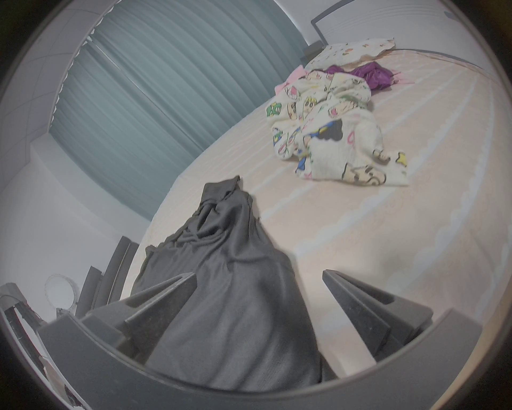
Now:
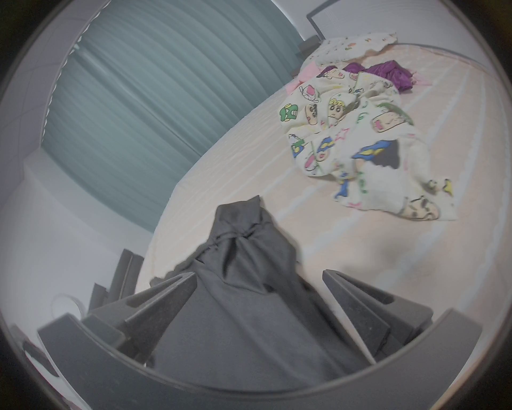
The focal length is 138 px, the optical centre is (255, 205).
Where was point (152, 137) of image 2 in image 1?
[158, 130]
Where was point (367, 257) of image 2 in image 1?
[314, 215]
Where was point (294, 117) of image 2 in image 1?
[278, 113]
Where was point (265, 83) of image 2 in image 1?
[268, 85]
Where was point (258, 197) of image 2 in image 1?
[238, 176]
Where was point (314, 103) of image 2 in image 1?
[295, 101]
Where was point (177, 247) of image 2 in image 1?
[171, 225]
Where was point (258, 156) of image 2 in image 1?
[249, 148]
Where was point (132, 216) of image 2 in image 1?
[132, 205]
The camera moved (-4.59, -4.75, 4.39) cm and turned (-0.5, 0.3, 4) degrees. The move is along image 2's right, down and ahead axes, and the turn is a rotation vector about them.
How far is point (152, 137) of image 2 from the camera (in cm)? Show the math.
In image 1: (158, 130)
Lens distortion: too large to triangulate
Estimated depth: about 121.2 cm
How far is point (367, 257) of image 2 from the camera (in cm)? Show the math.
In image 1: (314, 215)
Lens distortion: too large to triangulate
Estimated depth: about 11.3 cm
